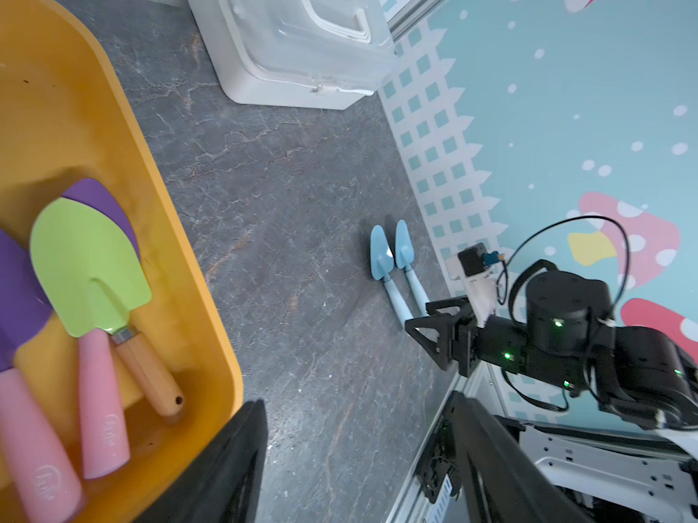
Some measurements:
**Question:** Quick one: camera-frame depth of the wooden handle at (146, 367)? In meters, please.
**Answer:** About 0.245 m.

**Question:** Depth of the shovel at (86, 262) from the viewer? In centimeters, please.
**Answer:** About 23.8 cm.

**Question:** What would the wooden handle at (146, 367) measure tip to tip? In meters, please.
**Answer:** About 0.071 m.

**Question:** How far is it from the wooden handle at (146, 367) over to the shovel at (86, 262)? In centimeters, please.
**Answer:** About 9.4 cm.

